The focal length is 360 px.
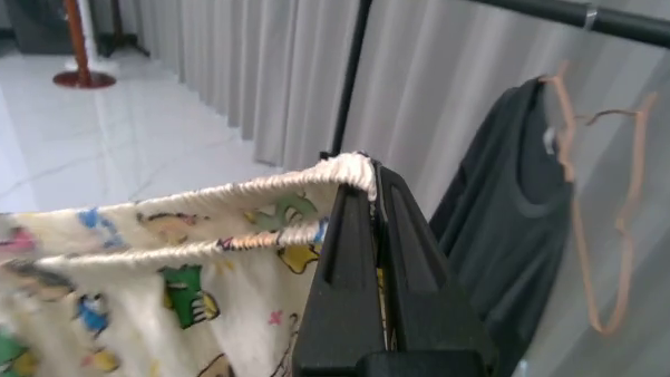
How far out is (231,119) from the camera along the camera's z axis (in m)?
2.50

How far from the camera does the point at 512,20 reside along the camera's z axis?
1008mm

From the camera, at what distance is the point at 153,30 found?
3257mm

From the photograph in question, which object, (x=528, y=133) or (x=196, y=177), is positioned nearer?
(x=528, y=133)

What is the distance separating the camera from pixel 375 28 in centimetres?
139.2

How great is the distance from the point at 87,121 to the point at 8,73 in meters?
0.98

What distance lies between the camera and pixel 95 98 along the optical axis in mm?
2494

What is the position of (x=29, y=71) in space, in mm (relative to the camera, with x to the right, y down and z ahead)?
(-2256, -861, 2661)

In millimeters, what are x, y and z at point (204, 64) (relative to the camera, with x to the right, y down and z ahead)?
(-940, -897, 2602)

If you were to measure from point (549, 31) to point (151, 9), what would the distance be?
3.27 meters

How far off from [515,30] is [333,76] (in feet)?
2.62

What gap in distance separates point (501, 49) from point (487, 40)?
5.5 centimetres

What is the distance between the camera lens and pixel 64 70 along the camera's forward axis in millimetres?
2785

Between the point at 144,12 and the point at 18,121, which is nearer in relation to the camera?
the point at 18,121

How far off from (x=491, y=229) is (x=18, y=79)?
326.9 cm

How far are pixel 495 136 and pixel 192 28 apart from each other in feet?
8.60

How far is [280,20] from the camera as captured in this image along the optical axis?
6.084 feet

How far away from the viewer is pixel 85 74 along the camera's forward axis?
2.68 m

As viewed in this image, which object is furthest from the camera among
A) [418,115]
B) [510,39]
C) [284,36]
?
[284,36]

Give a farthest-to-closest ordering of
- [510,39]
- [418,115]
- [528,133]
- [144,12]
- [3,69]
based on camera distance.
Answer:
[144,12]
[3,69]
[418,115]
[510,39]
[528,133]

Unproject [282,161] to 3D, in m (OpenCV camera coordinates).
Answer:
(-0.303, -0.159, 2.099)

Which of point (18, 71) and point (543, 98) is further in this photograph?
point (18, 71)

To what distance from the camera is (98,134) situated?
6.986 ft
